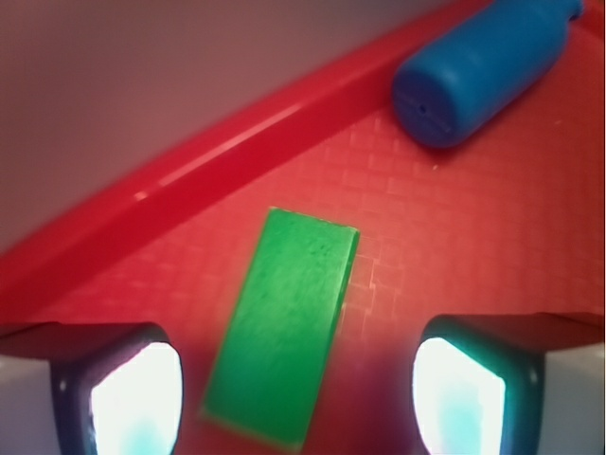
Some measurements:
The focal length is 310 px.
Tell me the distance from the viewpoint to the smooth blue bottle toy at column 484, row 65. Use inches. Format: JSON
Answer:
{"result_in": 4.3}
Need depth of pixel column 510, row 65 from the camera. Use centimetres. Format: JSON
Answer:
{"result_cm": 11.2}
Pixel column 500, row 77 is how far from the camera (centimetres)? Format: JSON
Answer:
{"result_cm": 11.2}
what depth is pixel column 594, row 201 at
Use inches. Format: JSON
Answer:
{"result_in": 4.9}
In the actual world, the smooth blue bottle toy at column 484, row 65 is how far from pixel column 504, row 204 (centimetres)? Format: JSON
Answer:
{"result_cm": 5.5}
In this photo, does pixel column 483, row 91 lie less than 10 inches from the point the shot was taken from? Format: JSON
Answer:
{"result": true}
